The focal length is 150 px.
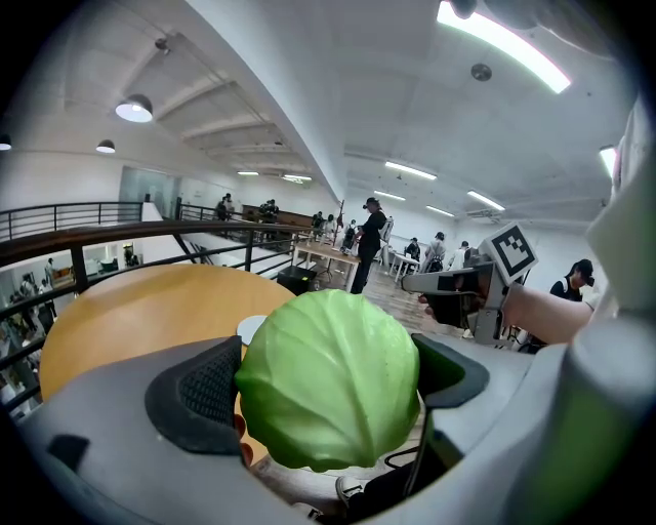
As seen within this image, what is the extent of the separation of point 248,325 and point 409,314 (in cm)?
280.5

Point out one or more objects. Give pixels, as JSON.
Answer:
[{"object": "cabbage", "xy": [331, 378]}]

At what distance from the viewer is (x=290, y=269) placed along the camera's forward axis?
1.988 m

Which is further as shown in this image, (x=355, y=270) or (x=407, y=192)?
(x=407, y=192)

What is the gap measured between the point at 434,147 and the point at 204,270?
4805mm

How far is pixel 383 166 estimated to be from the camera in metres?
4.658

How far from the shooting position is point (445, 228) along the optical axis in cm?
620.5

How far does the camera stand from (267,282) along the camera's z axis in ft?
2.677

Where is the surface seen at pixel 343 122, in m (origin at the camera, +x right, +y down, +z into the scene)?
(0.366, -3.351, 2.997)

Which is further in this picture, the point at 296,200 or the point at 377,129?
the point at 296,200

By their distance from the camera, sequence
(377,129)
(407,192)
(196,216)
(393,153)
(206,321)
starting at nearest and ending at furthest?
(206,321)
(377,129)
(393,153)
(196,216)
(407,192)

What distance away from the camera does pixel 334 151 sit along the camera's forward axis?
3.349 meters

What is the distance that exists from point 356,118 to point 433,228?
573.1 centimetres

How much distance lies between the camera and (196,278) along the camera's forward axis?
2.078 feet

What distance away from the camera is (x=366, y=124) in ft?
9.459

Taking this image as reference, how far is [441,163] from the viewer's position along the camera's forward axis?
3347 mm

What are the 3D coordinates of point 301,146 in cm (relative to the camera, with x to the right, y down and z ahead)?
(-38.8, -166.3, 192.4)

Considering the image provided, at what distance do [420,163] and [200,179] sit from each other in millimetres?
8404
